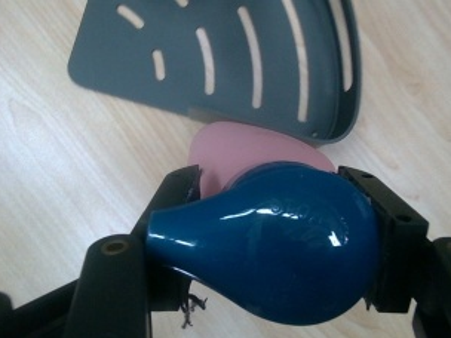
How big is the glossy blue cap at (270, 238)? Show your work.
Actual size ≈ 5.3 cm
Edge pixels: (166, 209), (378, 268)
Apparent size = √((378 − 166)² + (268 − 209)²) = 220 px
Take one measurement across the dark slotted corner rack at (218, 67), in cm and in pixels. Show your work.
Actual size ≈ 22.4 cm
Edge pixels: (68, 71), (359, 71)
Apparent size = 359 − 68 = 291 px
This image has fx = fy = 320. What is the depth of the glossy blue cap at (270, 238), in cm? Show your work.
Depth = focal length × actual size ÷ apparent size = 320 × 5.3 ÷ 220 = 7.7 cm
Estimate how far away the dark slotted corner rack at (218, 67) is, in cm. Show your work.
Depth = focal length × actual size ÷ apparent size = 320 × 22.4 ÷ 291 = 24.6 cm
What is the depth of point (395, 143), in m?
0.284
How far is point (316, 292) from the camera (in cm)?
7.5
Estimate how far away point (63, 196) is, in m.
0.250
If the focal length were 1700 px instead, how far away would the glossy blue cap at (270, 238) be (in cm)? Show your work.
Depth = focal length × actual size ÷ apparent size = 1700 × 5.3 ÷ 220 = 41.0 cm
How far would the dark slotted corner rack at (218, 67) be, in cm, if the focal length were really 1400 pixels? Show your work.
Depth = focal length × actual size ÷ apparent size = 1400 × 22.4 ÷ 291 = 107.8 cm
